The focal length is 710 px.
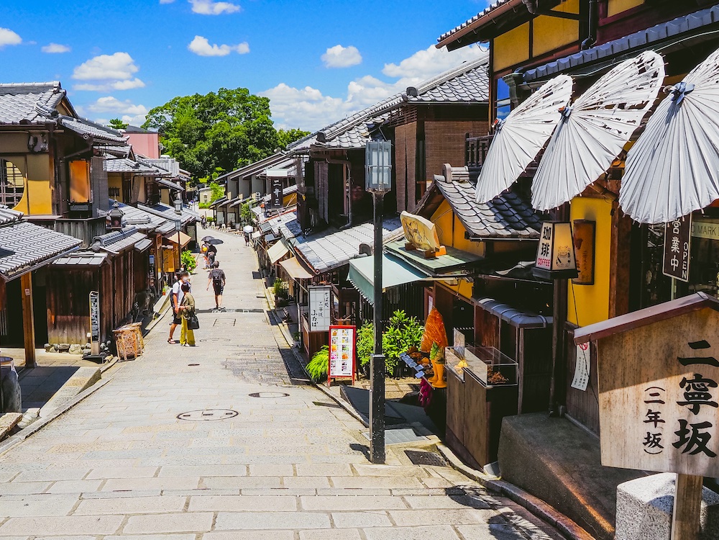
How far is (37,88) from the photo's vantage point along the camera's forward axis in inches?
1017

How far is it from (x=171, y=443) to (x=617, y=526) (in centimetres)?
881

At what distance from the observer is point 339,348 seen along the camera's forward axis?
1873 centimetres

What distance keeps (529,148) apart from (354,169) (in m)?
18.5

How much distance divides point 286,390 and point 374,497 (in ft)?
32.2

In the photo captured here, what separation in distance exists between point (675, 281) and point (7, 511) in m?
8.70

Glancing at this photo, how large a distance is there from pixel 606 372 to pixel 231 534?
4.90 meters

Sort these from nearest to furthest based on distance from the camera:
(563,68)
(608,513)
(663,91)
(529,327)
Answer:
(663,91), (608,513), (563,68), (529,327)

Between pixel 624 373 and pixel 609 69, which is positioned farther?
pixel 609 69

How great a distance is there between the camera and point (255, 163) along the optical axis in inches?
2773

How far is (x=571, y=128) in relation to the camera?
20.5ft

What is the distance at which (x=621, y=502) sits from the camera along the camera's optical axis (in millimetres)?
6244

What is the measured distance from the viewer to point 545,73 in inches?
384

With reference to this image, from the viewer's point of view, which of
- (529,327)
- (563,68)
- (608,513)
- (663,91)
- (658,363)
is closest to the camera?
(658,363)

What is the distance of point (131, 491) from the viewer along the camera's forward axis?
9794 millimetres

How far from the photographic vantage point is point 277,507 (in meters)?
9.09

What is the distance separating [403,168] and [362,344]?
19.1 ft

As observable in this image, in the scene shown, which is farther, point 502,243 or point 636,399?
point 502,243

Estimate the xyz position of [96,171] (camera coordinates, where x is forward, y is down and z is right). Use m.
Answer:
(28.25, -3.89, -10.42)

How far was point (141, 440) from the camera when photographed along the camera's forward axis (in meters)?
13.2

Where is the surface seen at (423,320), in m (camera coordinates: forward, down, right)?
(19.40, 1.38, 1.73)

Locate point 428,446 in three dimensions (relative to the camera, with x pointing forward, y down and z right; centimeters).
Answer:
(1402, 346, 135)

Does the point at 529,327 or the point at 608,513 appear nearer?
the point at 608,513
